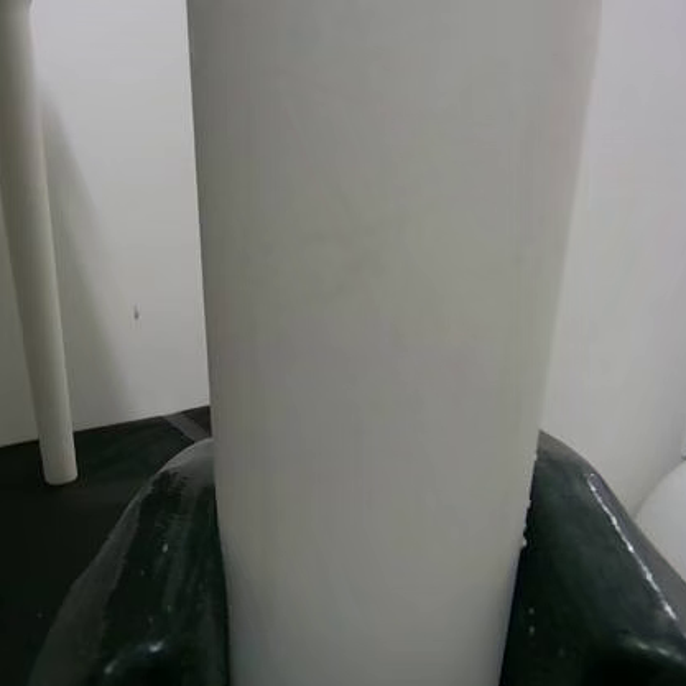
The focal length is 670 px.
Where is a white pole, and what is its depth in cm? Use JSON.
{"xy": [387, 140], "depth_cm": 5.3}
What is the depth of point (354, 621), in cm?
6.2
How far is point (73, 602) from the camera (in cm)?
6.2
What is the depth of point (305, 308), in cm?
5.6
